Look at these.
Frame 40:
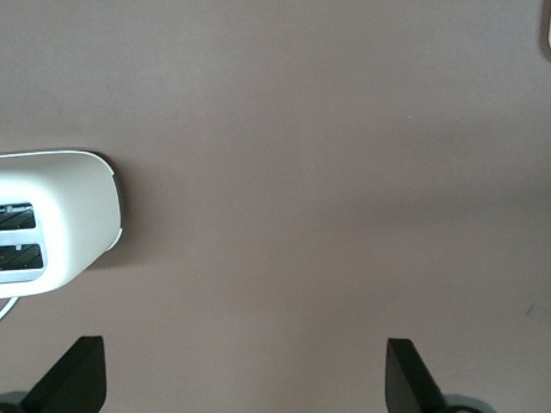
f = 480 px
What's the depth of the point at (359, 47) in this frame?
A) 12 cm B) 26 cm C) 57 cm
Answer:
C
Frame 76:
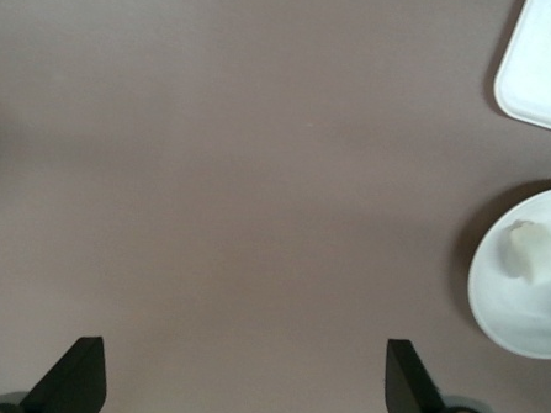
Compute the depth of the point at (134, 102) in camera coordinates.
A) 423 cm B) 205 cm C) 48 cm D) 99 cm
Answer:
C
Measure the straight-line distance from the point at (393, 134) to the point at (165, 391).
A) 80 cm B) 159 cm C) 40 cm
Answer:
C
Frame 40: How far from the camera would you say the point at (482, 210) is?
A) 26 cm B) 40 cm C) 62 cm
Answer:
C
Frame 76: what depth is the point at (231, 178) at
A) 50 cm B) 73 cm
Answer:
A
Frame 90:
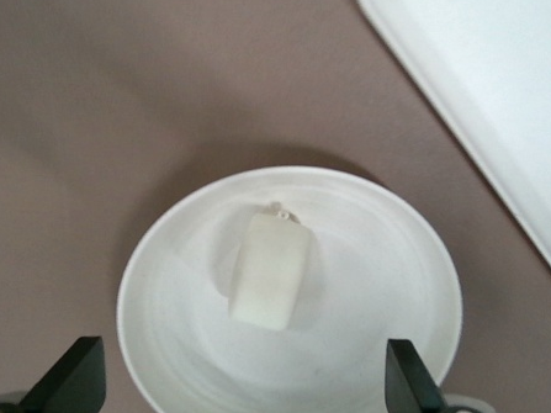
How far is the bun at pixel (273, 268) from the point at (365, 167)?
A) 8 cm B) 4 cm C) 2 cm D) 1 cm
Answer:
A
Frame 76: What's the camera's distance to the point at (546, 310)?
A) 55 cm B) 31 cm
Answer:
A
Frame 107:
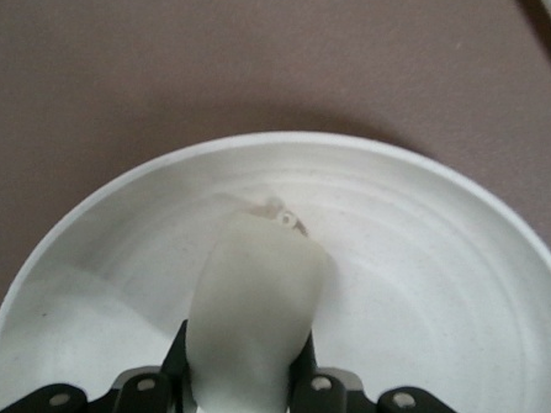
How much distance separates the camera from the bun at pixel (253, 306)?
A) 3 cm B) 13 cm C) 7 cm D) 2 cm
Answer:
B
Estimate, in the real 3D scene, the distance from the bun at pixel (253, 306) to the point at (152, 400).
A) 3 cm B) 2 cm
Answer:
A
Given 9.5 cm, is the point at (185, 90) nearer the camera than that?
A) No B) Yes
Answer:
A
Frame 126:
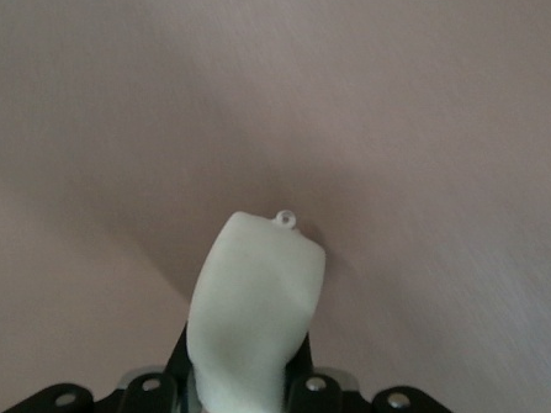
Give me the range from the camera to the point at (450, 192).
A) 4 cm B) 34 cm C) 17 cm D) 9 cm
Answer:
C
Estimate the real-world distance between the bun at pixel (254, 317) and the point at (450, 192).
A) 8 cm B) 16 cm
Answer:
A
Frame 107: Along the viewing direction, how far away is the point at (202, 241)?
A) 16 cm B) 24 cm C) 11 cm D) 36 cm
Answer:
A
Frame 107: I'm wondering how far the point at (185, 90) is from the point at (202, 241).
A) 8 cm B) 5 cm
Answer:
B
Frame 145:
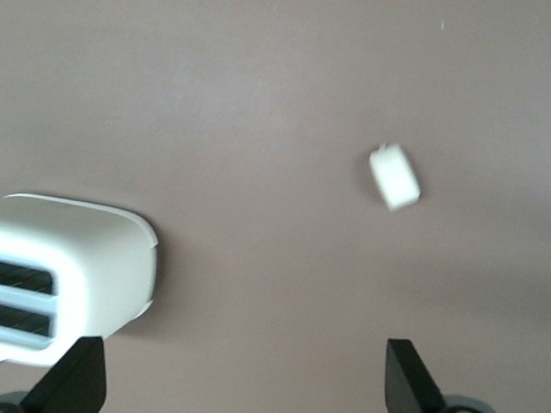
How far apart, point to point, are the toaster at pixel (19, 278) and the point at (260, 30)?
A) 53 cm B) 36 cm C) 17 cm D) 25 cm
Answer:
B
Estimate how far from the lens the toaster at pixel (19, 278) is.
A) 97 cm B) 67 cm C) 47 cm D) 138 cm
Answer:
C
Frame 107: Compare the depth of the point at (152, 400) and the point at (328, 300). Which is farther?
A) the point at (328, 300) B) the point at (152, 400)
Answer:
A
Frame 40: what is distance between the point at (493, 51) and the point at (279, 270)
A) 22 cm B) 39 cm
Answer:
B
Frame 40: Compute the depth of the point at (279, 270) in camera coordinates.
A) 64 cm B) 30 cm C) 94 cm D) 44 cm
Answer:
A
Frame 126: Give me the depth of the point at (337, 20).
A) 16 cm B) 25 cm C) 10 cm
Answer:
A
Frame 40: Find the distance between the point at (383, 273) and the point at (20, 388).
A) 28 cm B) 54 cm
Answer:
B
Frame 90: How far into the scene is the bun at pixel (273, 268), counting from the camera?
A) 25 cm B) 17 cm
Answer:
A
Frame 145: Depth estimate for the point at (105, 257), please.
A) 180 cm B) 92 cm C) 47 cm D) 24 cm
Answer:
C
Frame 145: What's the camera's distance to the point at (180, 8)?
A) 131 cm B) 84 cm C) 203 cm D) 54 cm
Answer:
D
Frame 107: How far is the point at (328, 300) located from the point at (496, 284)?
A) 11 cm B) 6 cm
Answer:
B
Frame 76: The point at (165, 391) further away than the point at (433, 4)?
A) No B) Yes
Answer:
B
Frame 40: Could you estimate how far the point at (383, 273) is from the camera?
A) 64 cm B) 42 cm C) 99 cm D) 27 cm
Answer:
A
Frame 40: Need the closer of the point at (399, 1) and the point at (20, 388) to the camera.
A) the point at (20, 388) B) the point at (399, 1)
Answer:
B
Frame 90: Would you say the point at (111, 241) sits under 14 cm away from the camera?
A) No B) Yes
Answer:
A
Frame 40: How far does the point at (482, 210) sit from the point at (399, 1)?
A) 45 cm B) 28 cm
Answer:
B
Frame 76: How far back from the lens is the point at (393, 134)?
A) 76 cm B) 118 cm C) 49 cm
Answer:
C
